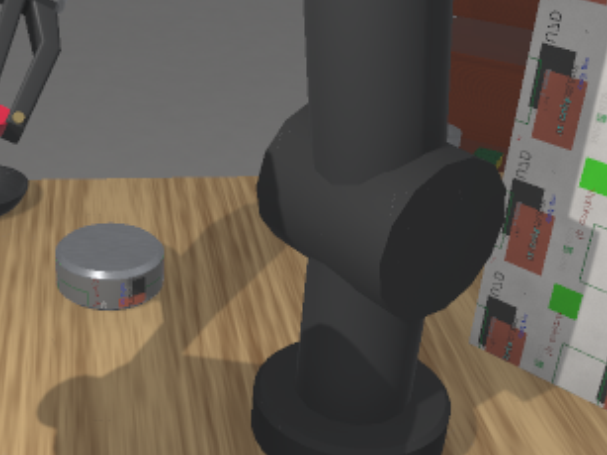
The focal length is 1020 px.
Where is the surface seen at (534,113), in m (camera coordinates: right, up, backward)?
(0.149, 0.073, -0.677)

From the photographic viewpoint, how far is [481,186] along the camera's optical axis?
0.56m

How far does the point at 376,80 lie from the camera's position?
1.660 feet

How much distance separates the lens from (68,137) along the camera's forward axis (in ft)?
8.34

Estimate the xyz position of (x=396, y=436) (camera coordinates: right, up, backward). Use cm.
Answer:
(5.6, -12.6, -61.4)

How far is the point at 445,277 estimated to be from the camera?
57.2cm

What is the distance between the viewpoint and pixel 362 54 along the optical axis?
0.50m

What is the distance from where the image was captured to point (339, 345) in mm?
596

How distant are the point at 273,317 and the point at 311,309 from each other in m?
0.18

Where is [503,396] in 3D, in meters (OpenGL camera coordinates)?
(0.139, -0.118, -0.718)

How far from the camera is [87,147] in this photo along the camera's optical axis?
2.50m

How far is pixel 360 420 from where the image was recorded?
2.029ft

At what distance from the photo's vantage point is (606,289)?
2.247 ft

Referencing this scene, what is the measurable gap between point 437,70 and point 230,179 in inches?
19.34
